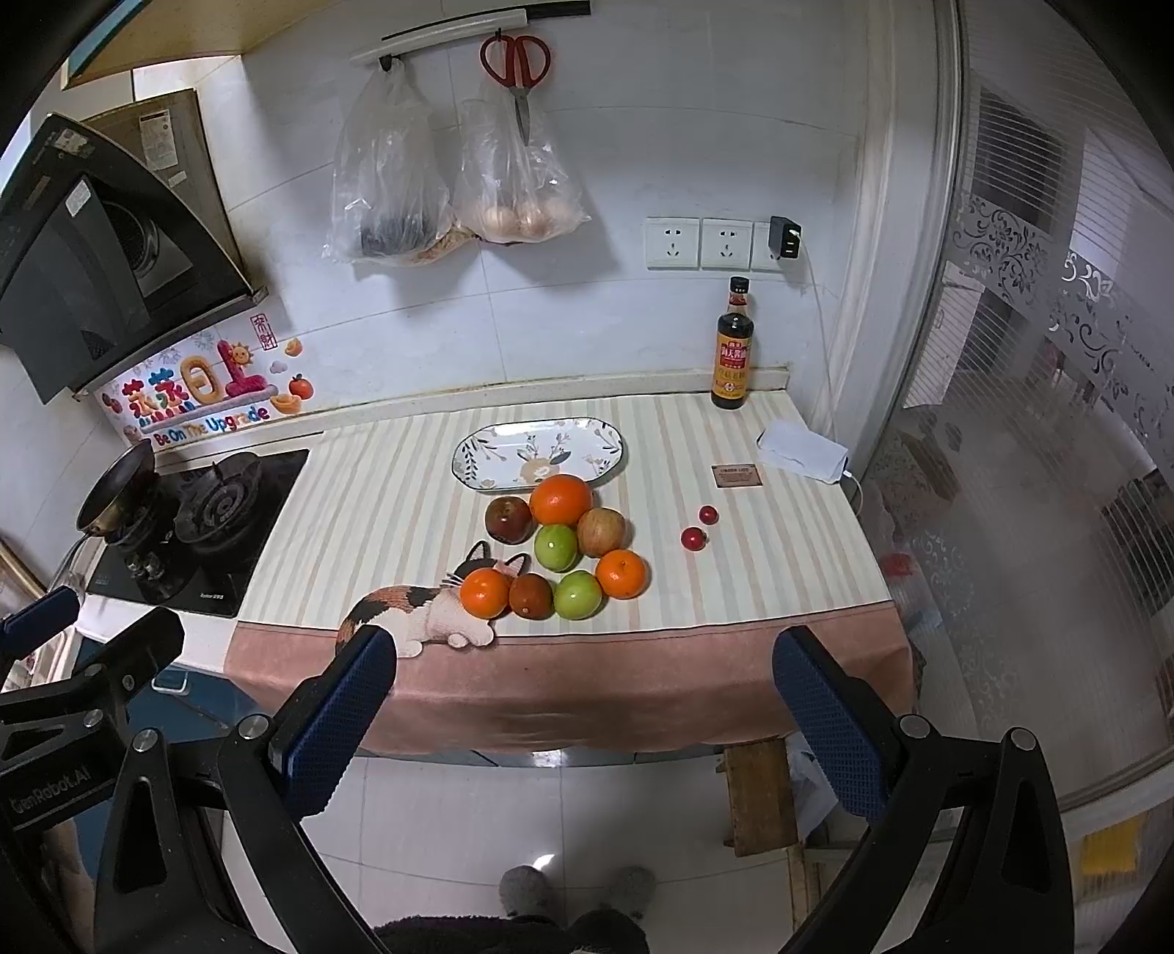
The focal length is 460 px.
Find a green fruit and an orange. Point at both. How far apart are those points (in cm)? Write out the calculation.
Green fruit: pixel (577, 594), depth: about 52.0 cm
Orange: pixel (621, 571), depth: about 53.5 cm
Gap across the image: about 5.9 cm
Depth gap = 53.5 - 52.0 = 1.5 cm
Straight-line distance = sqrt(gap across the image^2 + depth gap^2) = sqrt(5.9^2 + 1.5^2) = 6.1 cm
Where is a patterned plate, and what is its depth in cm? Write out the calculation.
Position in the image: (519, 455)
Edge pixels: (452, 461), (622, 447)
Size in the image = sqrt((622 - 452)^2 + (461 - 447)^2) = 171 px
Actual size: about 27.7 cm
Distance = focal length * actual size / size in the image = 460 * 27.7 / 171 = 74.5 cm
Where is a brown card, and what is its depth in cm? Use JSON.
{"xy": [727, 475], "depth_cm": 68.6}
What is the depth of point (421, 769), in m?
1.069
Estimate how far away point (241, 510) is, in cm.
69.3
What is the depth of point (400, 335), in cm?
73.2
